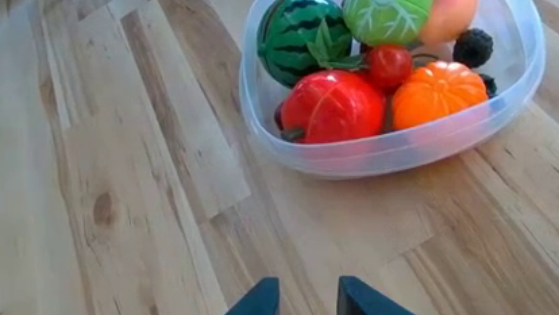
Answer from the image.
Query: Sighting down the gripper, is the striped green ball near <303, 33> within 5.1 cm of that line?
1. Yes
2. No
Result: 2
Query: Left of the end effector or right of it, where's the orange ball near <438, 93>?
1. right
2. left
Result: 1
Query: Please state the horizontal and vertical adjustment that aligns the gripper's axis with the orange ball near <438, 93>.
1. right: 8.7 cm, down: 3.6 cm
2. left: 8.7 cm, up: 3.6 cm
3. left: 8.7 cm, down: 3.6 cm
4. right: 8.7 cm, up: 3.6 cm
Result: 4
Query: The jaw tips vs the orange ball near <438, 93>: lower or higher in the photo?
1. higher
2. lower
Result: 2
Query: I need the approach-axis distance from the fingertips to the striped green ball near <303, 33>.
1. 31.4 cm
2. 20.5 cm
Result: 2
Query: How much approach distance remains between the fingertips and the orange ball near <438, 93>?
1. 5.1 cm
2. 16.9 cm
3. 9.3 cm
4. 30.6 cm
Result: 2
